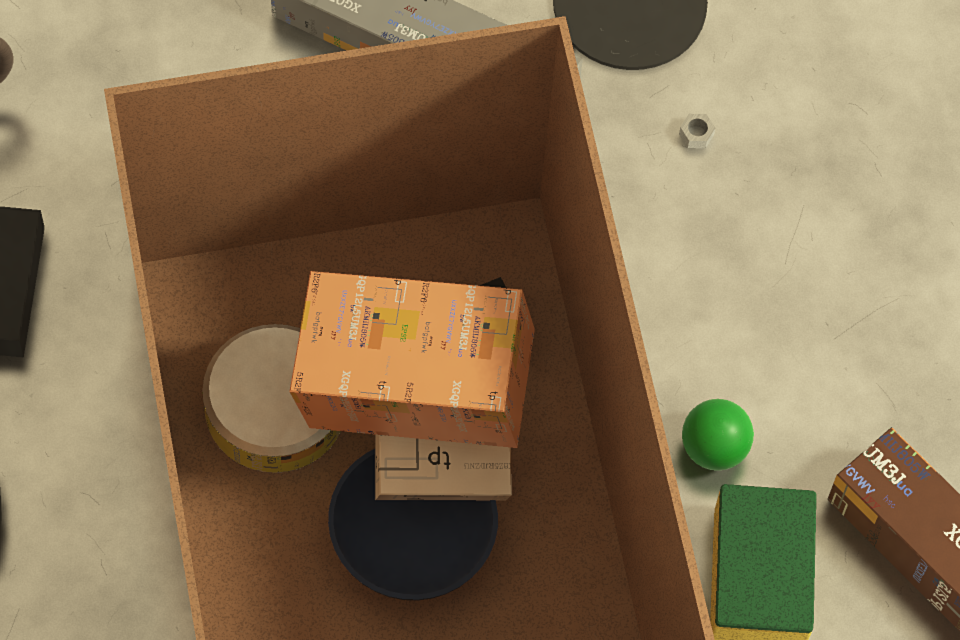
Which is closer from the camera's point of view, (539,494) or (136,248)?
(136,248)

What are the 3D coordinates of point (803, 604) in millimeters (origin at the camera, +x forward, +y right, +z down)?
(1768, 187, 164)

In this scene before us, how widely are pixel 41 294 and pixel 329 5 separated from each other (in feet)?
0.839

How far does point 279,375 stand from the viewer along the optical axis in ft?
5.963

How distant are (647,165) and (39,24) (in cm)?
39.8

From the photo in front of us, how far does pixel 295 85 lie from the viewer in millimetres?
1717

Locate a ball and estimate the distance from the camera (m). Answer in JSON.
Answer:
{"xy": [717, 434], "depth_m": 1.807}

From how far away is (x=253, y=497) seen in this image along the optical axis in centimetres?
182.3

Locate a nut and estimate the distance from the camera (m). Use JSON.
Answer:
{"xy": [699, 122], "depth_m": 1.933}

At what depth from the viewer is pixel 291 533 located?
181.4 centimetres

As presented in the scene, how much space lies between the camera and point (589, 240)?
5.690 ft

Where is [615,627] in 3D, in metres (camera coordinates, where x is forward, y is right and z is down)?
(1.796, 0.079, 0.180)

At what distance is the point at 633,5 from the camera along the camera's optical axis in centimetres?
196.8

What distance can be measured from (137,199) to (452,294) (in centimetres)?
21.3

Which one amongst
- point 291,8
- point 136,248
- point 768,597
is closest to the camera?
point 136,248

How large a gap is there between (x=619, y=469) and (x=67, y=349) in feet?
1.152

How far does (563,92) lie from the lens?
5.705ft

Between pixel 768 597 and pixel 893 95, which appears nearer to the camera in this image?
pixel 768 597

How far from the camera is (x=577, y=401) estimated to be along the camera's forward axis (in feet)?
6.085
